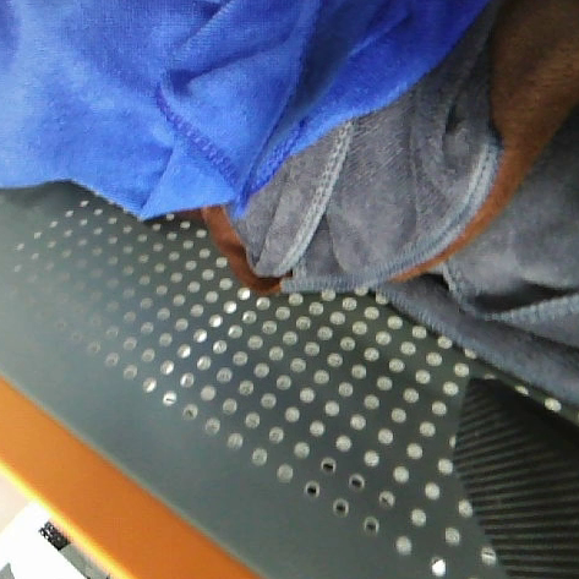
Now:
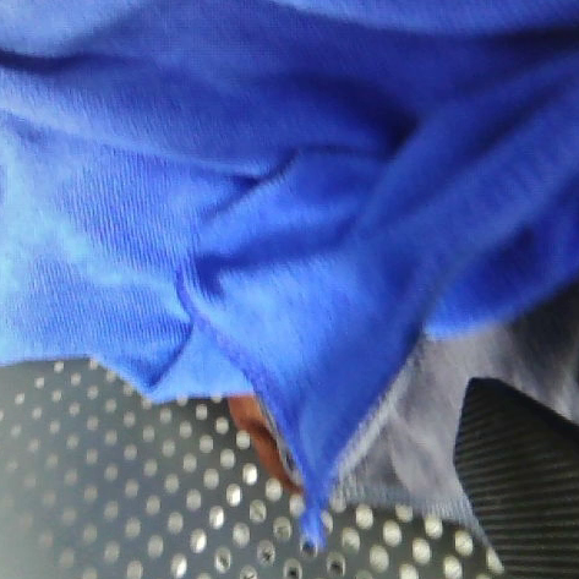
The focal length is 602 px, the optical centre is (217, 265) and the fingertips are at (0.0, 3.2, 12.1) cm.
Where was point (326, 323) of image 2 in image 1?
[266, 101]
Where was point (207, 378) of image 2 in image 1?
[186, 191]
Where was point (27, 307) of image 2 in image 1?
[40, 132]
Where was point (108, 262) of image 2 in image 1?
[103, 88]
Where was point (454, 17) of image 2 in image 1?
out of view
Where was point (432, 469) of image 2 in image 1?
[362, 248]
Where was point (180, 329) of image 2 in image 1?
[163, 152]
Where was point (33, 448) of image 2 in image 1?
[49, 268]
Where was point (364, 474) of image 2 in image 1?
[313, 269]
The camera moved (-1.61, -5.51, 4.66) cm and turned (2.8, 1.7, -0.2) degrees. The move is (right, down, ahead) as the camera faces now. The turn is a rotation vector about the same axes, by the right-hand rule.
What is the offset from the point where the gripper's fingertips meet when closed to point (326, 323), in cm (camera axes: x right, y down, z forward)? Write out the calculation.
Match in image 1: (266, 101)
Lens distortion: small
Without the rotation = (266, 101) rotated by (-2.8, -1.7, 0.2) degrees = (248, 133)
Disparity in y = 133 − 323 = -190 px
Pixels from centre = 133 − 265 = -132 px
Depth = (focal length × move down − pixels from centre × move ahead) ÷ disparity = (602 × (-5.51) − (-132) × 4.66) ÷ (-190) = (-3317.02 − (-615.12)) ÷ (-190) = -2701.9 ÷ (-190) = 14.2 cm
Right of the camera = (x − centre x) × depth ÷ focal length = (326 − 217) × 14.2 ÷ 602 = 2.6 cm
Down from the camera = (y − centre y) × depth ÷ focal length = (323 − 265) × 14.2 ÷ 602 = 1.4 cm
Offset = (right, down, depth) − fingertips = (2.6, 1.4, 14.2) − (0.0, 3.2, 12.1) = (2.6, -1.8, 2.1) cm
If I closed now, would that point be between the fingertips? no
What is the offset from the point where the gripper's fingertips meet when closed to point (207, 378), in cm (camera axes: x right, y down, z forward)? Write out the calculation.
Match in image 1: (186, 191)
Lens distortion: small
Without the rotation = (186, 191) rotated by (-2.8, -1.7, 0.2) degrees = (168, 220)
Disparity in y = 220 − 378 = -158 px
Pixels from centre = 220 − 265 = -45 px
Depth = (focal length × move down − pixels from centre × move ahead) ÷ disparity = (602 × (-5.51) − (-45) × 4.66) ÷ (-158) = (-3317.02 − (-209.7)) ÷ (-158) = -3107.32 ÷ (-158) = 19.7 cm
Right of the camera = (x − centre x) × depth ÷ focal length = (207 − 217) × 19.7 ÷ 602 = -0.3 cm
Down from the camera = (y − centre y) × depth ÷ focal length = (378 − 265) × 19.7 ÷ 602 = 3.7 cm
Offset = (right, down, depth) − fingertips = (-0.3, 3.7, 19.7) − (0.0, 3.2, 12.1) = (-0.3, 0.5, 7.6) cm
If I closed now, would that point be between the fingertips? no
